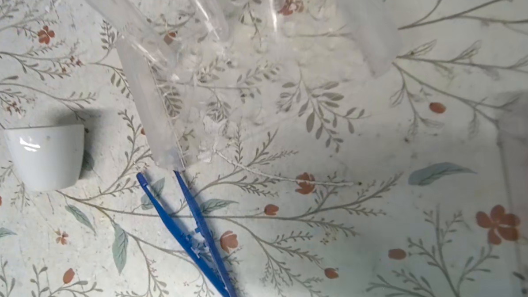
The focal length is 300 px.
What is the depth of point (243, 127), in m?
0.186
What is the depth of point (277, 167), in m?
0.181
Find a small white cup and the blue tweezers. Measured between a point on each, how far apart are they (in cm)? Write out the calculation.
Small white cup: at (47, 150), depth: about 17.7 cm
Blue tweezers: at (221, 282), depth: about 18.3 cm
Gap across the image: about 12.8 cm
Depth gap = 18.3 - 17.7 = 0.6 cm
Straight-line distance = sqrt(gap across the image^2 + depth gap^2) = sqrt(12.8^2 + 0.6^2) = 12.8 cm
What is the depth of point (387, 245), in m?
0.164
